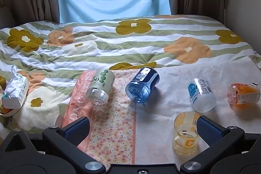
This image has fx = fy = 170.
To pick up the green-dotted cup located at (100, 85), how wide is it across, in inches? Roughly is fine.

Approx. 2 inches.

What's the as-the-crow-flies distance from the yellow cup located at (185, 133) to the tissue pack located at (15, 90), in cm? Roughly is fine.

Approx. 74 centimetres.

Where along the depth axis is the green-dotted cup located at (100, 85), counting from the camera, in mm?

Approx. 418 millimetres.

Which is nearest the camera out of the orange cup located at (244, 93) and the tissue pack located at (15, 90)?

The orange cup.

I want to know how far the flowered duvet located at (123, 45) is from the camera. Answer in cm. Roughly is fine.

Approx. 104 centimetres.

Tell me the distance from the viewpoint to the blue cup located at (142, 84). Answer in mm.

Approx. 412 millimetres.

